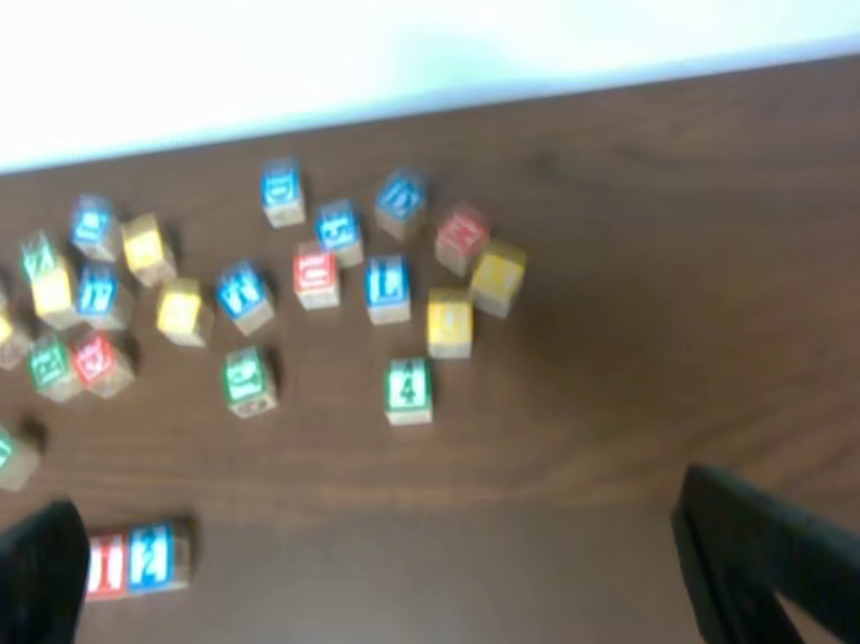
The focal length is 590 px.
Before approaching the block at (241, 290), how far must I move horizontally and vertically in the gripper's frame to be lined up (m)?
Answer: left 0.094 metres, then down 0.096 metres
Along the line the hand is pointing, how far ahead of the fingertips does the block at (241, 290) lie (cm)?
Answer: around 34.3 centimetres
